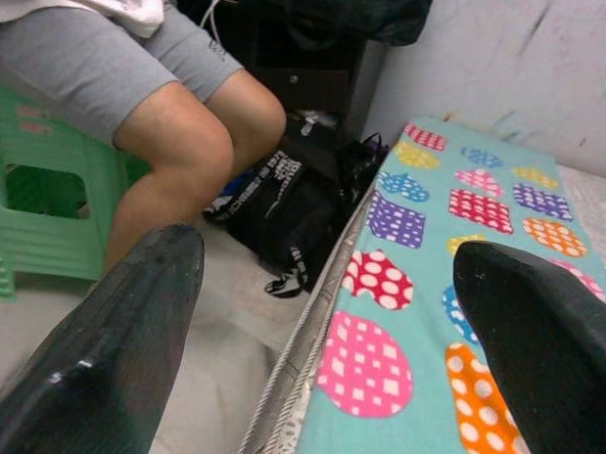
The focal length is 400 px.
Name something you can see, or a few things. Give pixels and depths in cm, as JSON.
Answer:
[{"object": "green plastic stool", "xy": [44, 202], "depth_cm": 94.6}, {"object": "black bag", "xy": [292, 202], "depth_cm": 114.3}]

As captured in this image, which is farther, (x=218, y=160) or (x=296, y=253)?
(x=296, y=253)

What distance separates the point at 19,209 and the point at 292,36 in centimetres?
76.1

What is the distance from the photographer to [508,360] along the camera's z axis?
7.9cm

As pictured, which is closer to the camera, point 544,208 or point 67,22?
point 67,22

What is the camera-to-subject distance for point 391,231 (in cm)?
72.0

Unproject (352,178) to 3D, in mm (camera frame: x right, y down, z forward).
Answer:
(138, -134, 1096)

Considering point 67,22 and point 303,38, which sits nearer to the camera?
point 67,22

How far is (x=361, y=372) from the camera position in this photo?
17.83 inches

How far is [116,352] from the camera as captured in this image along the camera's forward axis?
0.059 meters

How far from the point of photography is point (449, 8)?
121.1 centimetres

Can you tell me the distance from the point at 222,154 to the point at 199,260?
0.568 meters

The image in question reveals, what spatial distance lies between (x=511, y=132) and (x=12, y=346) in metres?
1.505

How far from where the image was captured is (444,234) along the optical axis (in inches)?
29.51

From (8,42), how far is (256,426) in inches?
24.61

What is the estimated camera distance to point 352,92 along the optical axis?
106.5cm

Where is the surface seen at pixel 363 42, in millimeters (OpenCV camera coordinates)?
(152, -462, 990)

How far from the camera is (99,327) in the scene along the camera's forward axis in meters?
0.061
